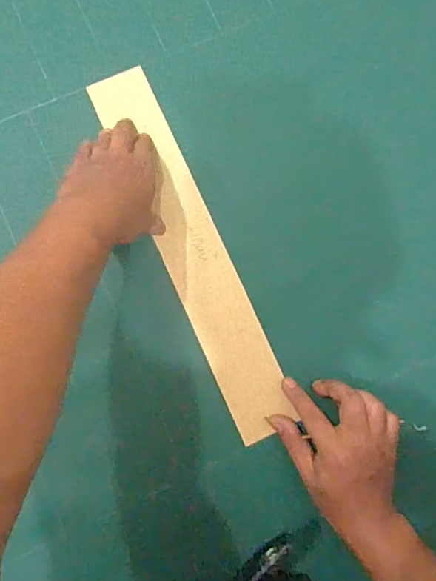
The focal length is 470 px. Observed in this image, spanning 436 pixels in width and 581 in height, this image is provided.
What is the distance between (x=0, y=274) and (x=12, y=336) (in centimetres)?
6.4

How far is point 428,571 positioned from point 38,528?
349 millimetres

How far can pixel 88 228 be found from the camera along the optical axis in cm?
32.5

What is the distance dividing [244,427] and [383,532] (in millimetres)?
149

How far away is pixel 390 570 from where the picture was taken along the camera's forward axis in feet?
1.419

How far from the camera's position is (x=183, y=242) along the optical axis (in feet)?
1.600

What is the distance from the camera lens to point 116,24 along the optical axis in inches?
20.25

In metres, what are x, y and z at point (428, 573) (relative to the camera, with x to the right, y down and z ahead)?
(0.178, 0.238, 0.431)

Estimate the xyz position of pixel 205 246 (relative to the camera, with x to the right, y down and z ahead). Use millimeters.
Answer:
(-14, -47, 491)

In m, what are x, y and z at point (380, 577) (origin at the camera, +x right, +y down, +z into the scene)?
(0.139, 0.245, 0.434)

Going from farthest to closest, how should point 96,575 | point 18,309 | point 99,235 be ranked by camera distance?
point 96,575 > point 99,235 > point 18,309

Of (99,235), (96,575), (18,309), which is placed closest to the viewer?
(18,309)

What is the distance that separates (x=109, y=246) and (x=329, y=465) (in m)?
0.284

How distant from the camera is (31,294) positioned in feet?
0.881

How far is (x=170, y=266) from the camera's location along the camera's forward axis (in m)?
0.484

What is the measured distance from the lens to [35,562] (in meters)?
0.443

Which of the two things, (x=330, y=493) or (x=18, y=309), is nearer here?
(x=18, y=309)

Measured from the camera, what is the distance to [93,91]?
1.581 ft

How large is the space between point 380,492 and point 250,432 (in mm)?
127

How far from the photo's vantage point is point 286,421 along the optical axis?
48.3 cm

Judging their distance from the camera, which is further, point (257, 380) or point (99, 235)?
point (257, 380)

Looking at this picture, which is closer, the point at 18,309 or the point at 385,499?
the point at 18,309

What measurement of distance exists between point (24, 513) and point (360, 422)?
12.84 inches
